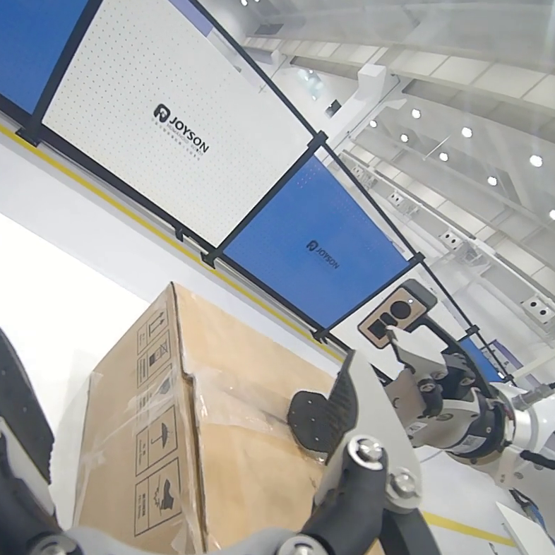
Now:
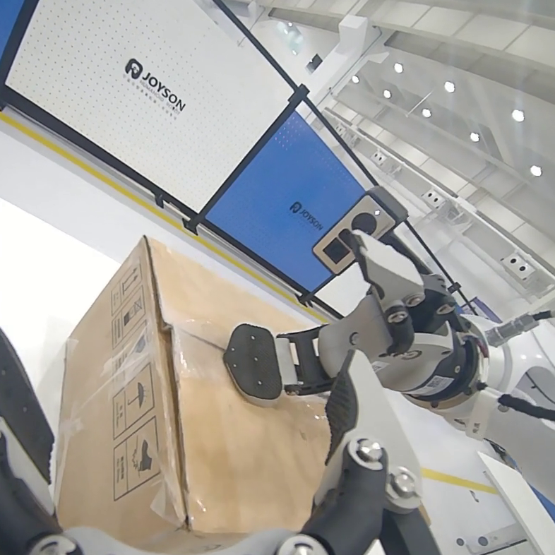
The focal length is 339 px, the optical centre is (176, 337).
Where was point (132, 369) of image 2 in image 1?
[156, 409]
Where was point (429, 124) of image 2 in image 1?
[447, 168]
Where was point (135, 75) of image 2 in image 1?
[162, 118]
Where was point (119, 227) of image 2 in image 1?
[142, 260]
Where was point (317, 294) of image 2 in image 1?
[332, 330]
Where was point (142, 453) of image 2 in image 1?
[164, 492]
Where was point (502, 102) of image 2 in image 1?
[520, 147]
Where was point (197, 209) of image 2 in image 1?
[215, 244]
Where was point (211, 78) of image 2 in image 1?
[234, 123]
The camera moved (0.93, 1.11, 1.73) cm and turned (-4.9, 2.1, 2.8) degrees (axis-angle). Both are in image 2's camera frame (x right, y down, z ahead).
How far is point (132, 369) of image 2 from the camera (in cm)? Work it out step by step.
Match in image 1: (156, 409)
Lens distortion: small
With the camera's turn undone = (156, 409) rotated by (4.9, -2.1, -2.8) degrees = (147, 381)
Shift in x = 147 - 132 = 15 px
Pixels from centre = 147 - 176 = -29 px
Depth = (focal length * move right - pixels from centre * move ahead) / shift = (339 * 0.93 - (-29) * 1.73) / 15 = (315.27 - (-50.17)) / 15 = 365.44 / 15 = 24.4 cm
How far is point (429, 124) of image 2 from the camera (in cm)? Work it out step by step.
Match in image 1: (447, 168)
Lens distortion: too large to triangulate
Estimated depth ≈ 538.9 cm
